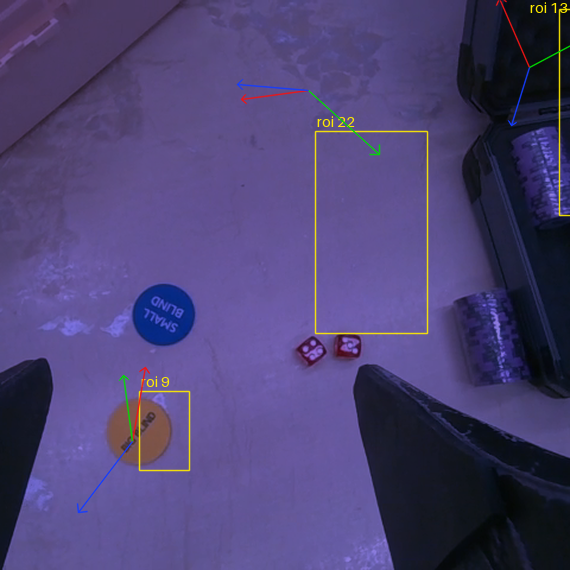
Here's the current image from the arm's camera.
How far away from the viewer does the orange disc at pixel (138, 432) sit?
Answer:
Approximately 0.384 meters.
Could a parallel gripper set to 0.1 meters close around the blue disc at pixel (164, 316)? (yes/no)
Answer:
yes
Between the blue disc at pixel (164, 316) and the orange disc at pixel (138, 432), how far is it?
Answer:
About 0.090 meters.
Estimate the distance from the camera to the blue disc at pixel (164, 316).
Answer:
Its depth is about 0.405 meters.
